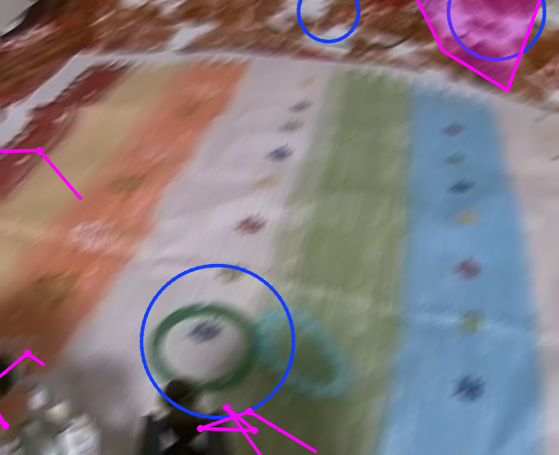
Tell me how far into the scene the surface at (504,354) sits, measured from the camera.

About 0.326 meters

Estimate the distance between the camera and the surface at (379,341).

About 0.334 meters

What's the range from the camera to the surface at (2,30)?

About 0.907 meters

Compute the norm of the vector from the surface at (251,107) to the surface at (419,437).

About 0.435 meters

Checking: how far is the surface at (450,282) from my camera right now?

About 0.378 meters

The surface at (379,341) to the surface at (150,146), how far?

About 0.333 meters

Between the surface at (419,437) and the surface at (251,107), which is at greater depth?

The surface at (251,107)

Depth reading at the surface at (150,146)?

About 0.523 meters

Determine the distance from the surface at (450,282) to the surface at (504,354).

About 0.076 meters

